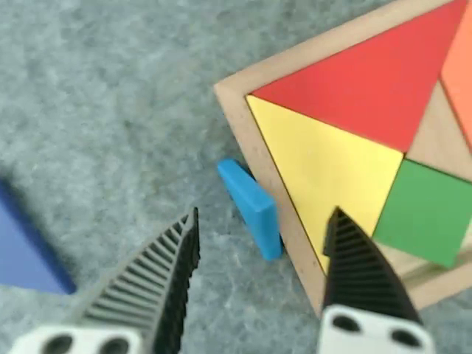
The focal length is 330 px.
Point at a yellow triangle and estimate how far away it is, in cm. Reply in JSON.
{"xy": [324, 170], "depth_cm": 12.8}
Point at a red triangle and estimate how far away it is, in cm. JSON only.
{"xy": [362, 88], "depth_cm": 12.7}
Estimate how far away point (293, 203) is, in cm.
12.9
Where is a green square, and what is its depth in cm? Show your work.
Location: (424, 214)
Endpoints: (411, 253), (442, 173)
Size in the image = sqrt((442 - 411)**2 + (253 - 173)**2) = 86 px
Real size ~ 3.3 cm
Depth = focal length * real size / size in the image = 330 * 3.3 / 86 = 12.7 cm
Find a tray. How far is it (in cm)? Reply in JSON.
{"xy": [254, 147], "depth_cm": 12.6}
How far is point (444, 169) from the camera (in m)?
0.130
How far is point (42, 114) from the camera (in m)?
0.134
